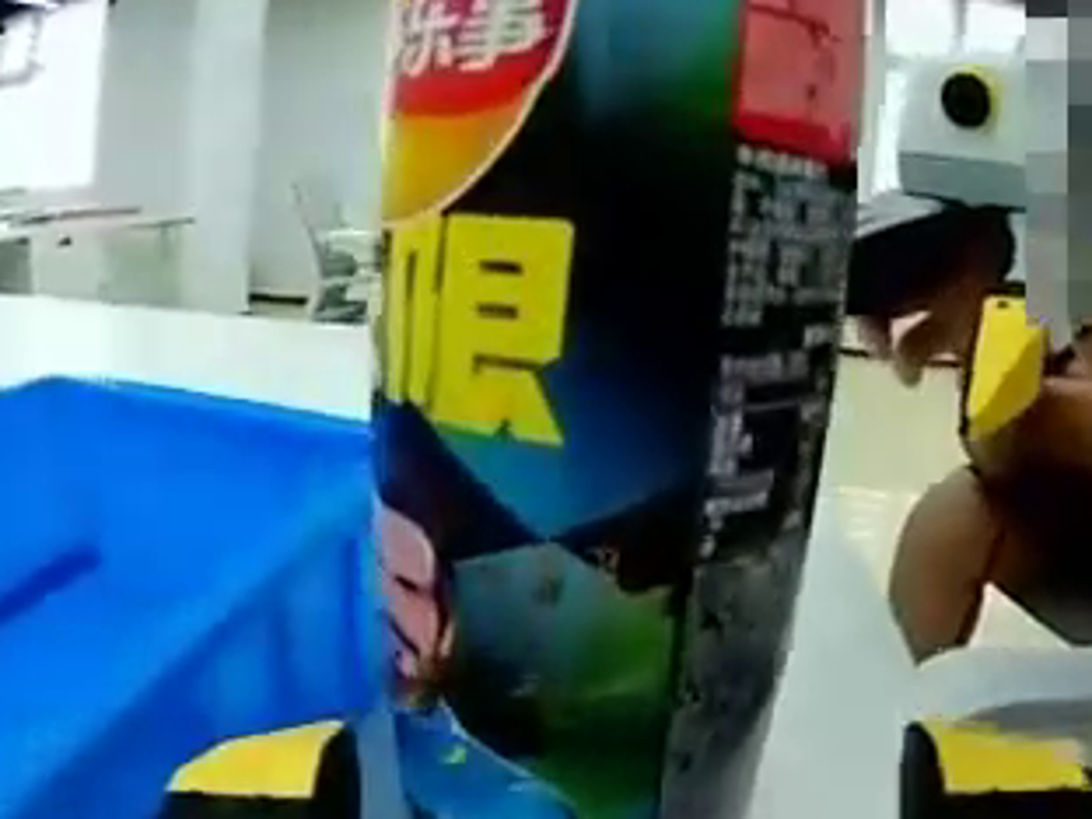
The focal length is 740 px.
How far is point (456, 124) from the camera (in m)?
0.068
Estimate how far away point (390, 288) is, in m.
0.078
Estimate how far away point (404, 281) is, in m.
0.075
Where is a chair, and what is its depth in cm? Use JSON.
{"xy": [1062, 680], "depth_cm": 32.9}
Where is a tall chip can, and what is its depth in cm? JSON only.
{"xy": [600, 337], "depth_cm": 7.0}
